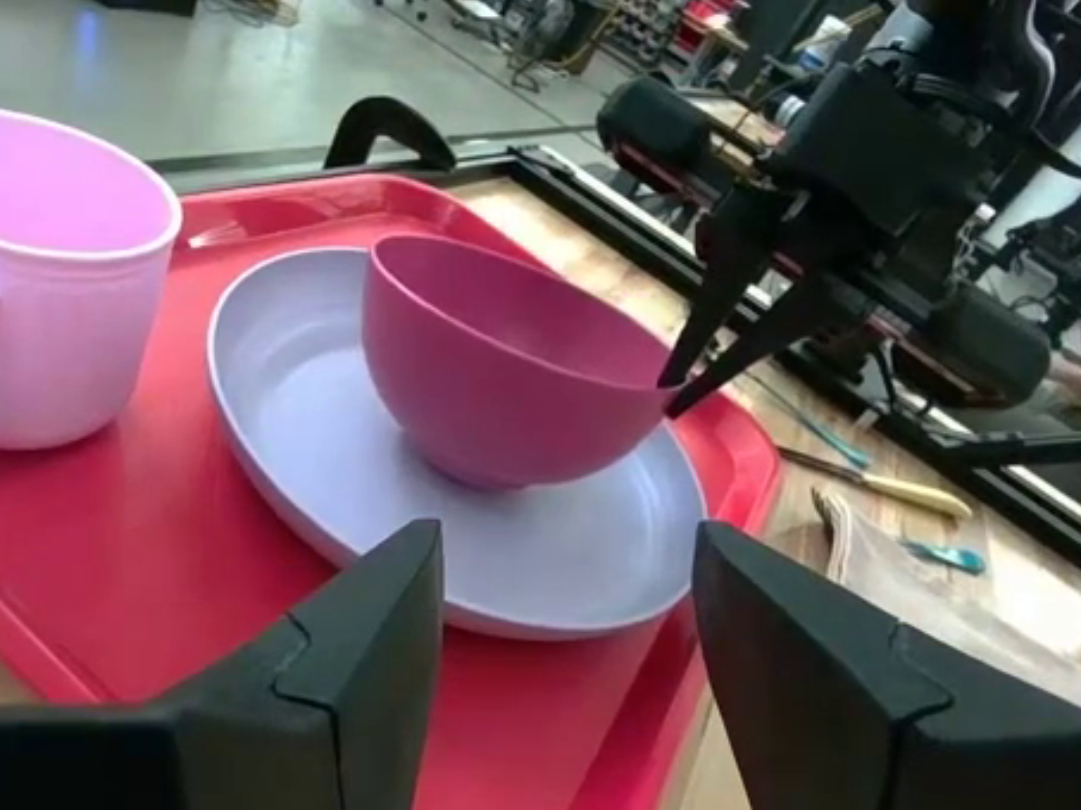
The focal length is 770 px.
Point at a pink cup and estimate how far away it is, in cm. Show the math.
Position in the image: (25, 220)
Edge pixels: (19, 115), (28, 448)
Size in the image = sqrt((28 - 19)^2 + (448 - 115)^2) = 333 px
True size: about 11.6 cm
Distance = focal length * true size / size in the image = 770 * 11.6 / 333 = 26.8 cm
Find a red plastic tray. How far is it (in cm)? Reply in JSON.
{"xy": [105, 551], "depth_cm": 26.3}
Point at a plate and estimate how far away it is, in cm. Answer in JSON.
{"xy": [565, 553], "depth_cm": 36.4}
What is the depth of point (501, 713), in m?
0.286
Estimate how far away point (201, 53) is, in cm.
325.9
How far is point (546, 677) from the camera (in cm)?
31.0
